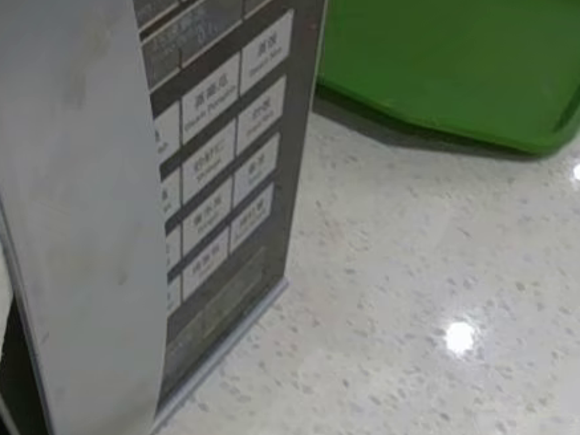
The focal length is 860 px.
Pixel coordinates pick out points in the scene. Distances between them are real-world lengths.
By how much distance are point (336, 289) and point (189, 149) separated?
166mm

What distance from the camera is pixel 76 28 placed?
0.422 feet

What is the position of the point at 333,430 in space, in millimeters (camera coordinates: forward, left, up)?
(307, -16, -78)

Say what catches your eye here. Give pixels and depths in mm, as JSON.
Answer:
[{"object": "green tray", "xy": [453, 44], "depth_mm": 455}, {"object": "keypad", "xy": [214, 84], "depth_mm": 192}]

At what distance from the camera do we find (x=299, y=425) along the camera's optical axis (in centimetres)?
30.7

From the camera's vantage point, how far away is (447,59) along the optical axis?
446mm

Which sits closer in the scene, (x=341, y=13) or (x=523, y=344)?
(x=523, y=344)

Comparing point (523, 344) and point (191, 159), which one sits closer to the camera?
point (191, 159)

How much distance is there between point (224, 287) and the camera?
0.26 m

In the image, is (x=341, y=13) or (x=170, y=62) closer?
(x=170, y=62)

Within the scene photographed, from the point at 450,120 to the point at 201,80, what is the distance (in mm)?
231

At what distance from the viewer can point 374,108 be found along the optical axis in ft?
1.33

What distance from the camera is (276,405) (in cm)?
31.2

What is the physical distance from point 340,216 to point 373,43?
0.372ft

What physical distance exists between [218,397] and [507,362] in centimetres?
11.3

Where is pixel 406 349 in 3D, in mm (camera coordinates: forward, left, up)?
(333, -45, -52)

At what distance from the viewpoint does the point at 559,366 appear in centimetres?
33.3

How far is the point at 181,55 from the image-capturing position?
174 millimetres
